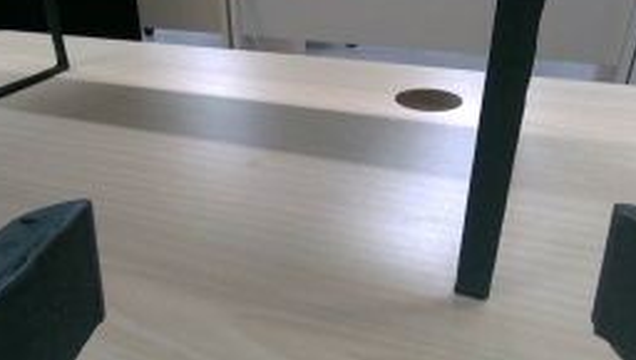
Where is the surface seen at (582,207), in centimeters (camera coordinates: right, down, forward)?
(15.4, 1.6, 32.2)

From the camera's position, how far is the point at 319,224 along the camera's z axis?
307mm

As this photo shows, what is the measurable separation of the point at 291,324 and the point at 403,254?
0.252 feet

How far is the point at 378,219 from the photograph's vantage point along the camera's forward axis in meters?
0.311

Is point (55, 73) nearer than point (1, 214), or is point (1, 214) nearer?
point (1, 214)

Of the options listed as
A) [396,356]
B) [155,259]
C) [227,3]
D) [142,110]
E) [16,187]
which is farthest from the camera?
[227,3]

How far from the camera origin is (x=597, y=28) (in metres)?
1.343

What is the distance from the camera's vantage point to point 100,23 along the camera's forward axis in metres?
1.495

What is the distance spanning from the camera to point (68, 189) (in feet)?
1.146

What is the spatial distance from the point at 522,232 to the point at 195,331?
18.3cm

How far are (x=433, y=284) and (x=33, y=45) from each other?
611 millimetres

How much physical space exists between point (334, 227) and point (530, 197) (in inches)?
4.93

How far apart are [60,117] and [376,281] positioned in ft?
1.117

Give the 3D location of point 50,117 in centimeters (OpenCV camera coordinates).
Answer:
(-23.4, -5.5, 46.4)

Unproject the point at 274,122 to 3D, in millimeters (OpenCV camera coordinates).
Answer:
(-36, -47, 445)

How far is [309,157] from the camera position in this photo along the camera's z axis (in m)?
0.387

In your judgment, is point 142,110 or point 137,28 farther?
point 137,28

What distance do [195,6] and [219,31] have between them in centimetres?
10.9

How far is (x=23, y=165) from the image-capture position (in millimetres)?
383

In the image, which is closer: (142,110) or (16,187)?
(16,187)

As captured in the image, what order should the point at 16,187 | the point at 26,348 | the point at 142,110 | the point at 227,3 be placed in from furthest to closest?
the point at 227,3 > the point at 142,110 > the point at 16,187 > the point at 26,348

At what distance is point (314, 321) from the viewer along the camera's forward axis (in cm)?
23.5

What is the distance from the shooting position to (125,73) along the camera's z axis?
0.578m
